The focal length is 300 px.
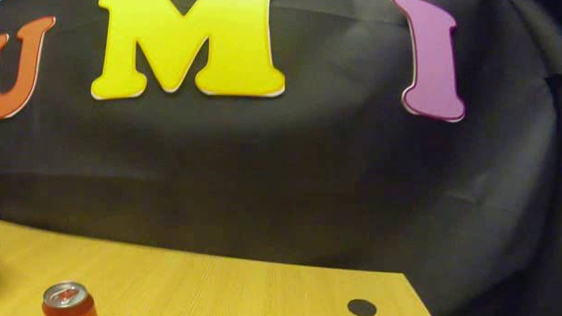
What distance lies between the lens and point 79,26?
455 mm

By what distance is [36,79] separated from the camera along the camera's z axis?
449 millimetres

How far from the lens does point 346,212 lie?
0.527m

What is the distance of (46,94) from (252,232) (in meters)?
0.541

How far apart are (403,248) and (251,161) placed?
0.368 m

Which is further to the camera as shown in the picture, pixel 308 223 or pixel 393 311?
pixel 308 223

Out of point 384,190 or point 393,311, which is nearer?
point 393,311

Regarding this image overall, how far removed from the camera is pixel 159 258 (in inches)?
19.78

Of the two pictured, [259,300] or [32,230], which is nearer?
[259,300]

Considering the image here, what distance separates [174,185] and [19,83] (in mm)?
461

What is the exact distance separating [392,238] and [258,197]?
11.34 inches

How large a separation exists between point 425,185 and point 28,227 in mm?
917

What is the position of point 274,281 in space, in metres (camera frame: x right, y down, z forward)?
(-0.003, 0.251, 0.488)

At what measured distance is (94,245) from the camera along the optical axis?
1.641 feet

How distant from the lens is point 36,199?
49.1cm

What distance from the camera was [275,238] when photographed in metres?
0.541

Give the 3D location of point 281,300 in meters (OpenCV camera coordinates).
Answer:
(0.011, 0.260, 0.428)

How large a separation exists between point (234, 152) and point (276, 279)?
270 millimetres

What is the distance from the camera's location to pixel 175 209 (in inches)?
20.27

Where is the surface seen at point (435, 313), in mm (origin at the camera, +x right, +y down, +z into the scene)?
(430, 387, 572)

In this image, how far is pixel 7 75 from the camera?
43.8 centimetres

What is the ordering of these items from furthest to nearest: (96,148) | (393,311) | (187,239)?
(187,239), (96,148), (393,311)

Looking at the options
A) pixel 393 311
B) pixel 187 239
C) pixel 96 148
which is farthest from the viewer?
pixel 187 239
